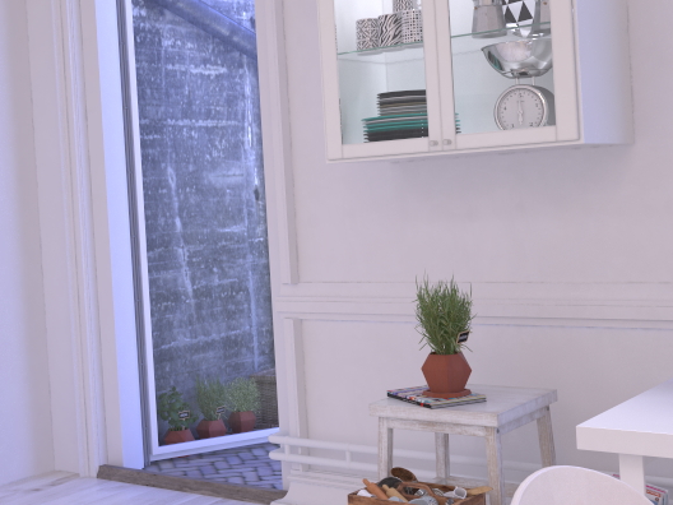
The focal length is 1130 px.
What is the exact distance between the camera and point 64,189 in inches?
184

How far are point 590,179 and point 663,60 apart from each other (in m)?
0.40

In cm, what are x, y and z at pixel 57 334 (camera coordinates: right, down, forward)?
(-121, 36, 483)

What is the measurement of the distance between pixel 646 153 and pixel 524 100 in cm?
47

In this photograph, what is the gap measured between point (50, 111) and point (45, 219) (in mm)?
471

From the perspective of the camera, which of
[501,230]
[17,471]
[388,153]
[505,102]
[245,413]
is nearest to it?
[505,102]

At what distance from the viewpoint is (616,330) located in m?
3.48

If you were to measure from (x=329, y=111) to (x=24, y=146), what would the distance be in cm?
184

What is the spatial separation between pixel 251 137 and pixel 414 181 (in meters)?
1.50

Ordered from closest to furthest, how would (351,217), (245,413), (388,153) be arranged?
(388,153), (351,217), (245,413)

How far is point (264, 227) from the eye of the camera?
17.0 feet

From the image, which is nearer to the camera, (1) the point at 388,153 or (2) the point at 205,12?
(1) the point at 388,153

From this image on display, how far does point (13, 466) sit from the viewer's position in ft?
15.4

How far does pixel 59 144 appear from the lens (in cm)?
473

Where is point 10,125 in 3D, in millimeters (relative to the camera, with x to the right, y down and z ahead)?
(-1389, -541, 4711)

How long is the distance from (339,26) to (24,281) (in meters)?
2.05

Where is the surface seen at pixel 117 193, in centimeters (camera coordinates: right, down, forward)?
(-92, -25, 472)

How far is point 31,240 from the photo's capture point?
480cm

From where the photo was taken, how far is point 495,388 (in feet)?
11.3

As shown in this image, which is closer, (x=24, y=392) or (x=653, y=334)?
(x=653, y=334)

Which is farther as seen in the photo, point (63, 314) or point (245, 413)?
point (245, 413)

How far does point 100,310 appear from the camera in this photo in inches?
187

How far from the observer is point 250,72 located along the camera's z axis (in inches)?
202
